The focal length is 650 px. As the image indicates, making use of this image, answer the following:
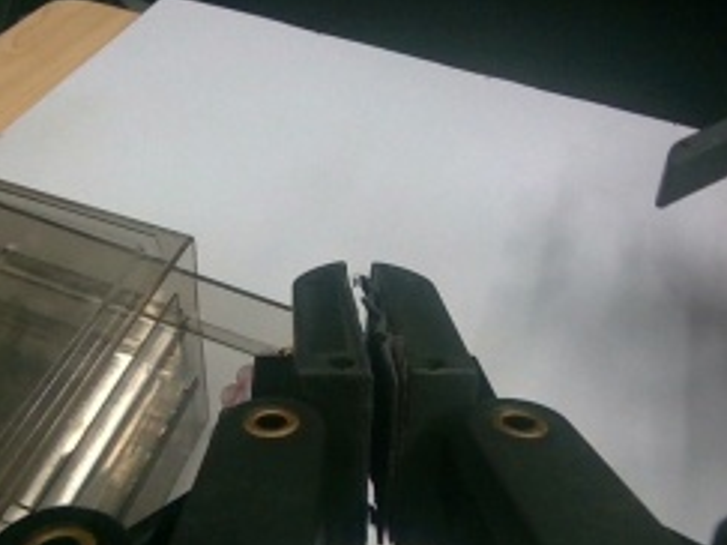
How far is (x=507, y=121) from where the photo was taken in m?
0.44

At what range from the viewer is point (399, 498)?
80 mm

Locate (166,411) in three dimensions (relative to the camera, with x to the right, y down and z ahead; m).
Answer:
(-0.064, 0.045, 0.205)

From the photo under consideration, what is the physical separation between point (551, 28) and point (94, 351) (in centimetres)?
45.6

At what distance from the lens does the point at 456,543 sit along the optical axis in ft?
0.24

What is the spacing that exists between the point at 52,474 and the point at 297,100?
32.3 centimetres

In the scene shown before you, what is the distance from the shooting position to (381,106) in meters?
0.43

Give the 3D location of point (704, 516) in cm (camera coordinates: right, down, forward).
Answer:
(13.3, 9.6, 26.5)

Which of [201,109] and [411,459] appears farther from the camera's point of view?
[201,109]

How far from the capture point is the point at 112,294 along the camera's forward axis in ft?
0.54

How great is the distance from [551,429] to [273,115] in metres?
0.36

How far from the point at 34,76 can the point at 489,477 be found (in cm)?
46.9

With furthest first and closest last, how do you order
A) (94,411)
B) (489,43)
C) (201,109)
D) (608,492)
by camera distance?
(489,43) → (201,109) → (94,411) → (608,492)

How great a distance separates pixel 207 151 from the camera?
0.38 m

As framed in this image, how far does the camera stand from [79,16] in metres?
0.50

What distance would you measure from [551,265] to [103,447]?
0.834 ft

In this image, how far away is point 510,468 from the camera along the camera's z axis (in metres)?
0.07

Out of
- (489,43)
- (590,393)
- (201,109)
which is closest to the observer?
(590,393)

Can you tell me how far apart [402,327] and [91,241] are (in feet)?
0.41

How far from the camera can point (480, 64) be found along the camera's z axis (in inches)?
20.66

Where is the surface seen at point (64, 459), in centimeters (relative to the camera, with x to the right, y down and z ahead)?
(-7.2, 4.5, 14.7)
